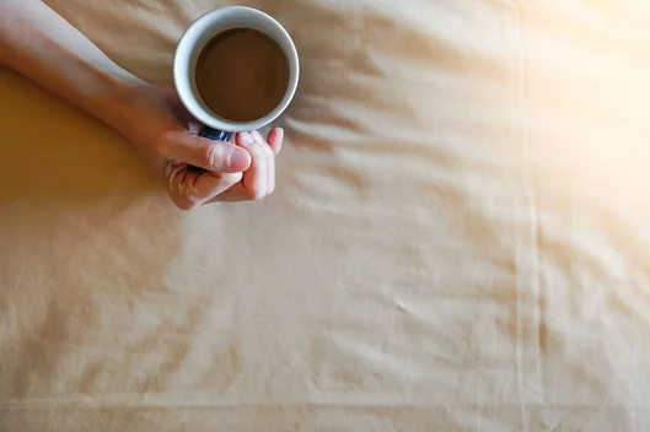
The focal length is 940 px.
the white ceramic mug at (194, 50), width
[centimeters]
8.5 centimeters
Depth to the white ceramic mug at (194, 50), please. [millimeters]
It's about 635 millimeters away.
